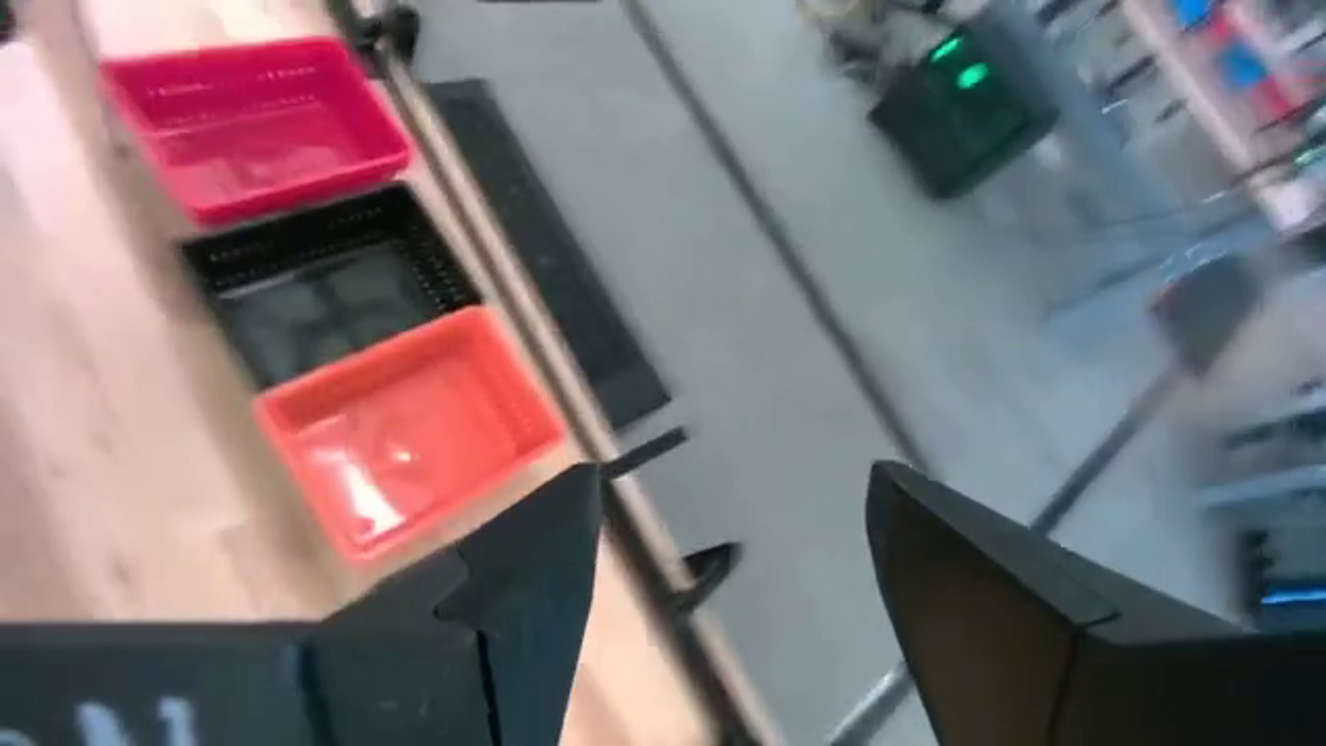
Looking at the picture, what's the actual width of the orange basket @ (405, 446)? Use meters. Best guess: 0.155 meters.
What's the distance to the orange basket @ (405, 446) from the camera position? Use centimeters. About 46.2 centimeters from the camera.
